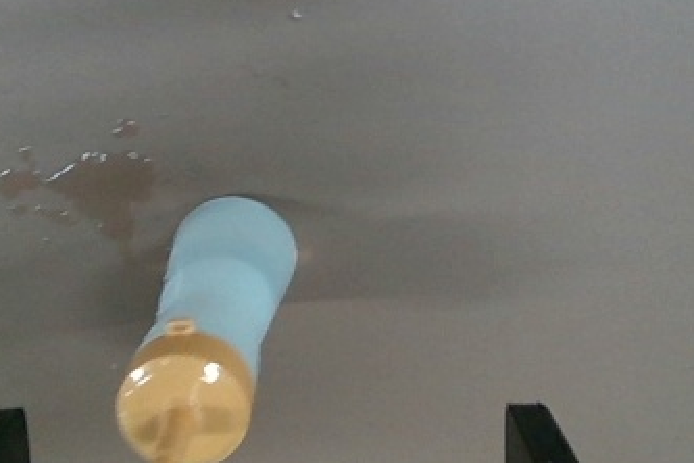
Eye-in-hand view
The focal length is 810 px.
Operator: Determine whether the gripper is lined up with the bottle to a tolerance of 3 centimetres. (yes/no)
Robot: no
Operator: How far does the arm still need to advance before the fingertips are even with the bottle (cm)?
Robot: 14.5
